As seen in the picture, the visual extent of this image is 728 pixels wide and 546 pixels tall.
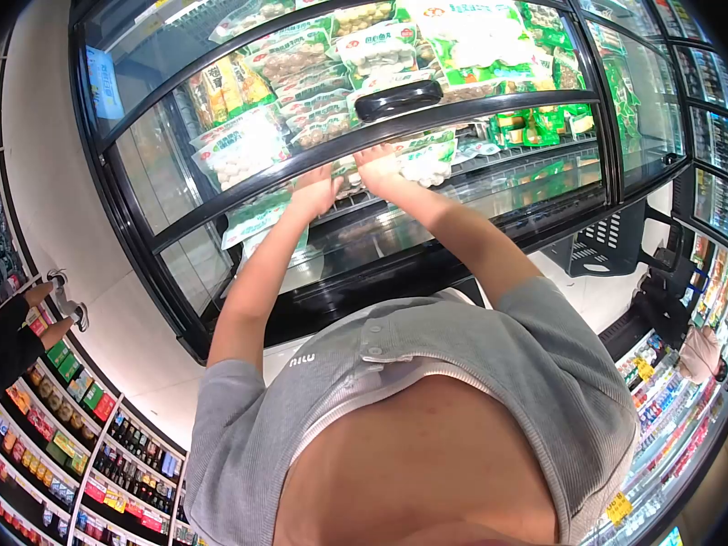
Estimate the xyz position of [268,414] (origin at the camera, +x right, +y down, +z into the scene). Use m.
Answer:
(-0.077, 0.115, 0.197)

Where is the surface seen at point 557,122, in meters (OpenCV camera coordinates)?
(0.600, -0.474, 0.616)

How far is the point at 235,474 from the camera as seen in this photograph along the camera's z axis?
0.15 meters

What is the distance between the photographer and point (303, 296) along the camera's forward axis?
442mm

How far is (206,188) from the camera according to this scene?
57.6 centimetres

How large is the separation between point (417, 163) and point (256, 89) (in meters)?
0.44

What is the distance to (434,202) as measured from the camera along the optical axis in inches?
15.03

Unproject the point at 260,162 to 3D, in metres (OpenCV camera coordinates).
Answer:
(-0.232, -0.254, 0.569)

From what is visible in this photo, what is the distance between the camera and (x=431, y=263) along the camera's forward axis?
417 mm

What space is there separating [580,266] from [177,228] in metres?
1.32

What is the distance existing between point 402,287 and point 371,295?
0.05 m

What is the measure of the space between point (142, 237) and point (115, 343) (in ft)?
5.87

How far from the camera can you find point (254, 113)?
50.7 centimetres

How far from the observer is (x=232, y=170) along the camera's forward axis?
55.7 cm

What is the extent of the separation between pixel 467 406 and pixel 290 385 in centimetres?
14.1

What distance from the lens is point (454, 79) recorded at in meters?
0.29

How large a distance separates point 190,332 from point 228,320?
6.95 inches

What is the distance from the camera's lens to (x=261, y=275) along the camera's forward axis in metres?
0.35
